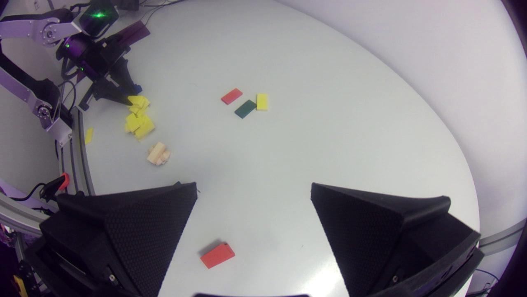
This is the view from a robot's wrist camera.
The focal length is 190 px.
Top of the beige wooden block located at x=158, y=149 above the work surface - 1.8 cm
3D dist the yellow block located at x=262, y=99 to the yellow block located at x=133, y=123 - 26.4 cm
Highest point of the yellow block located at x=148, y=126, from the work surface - 1.7 cm
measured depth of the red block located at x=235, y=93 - 38.0 cm
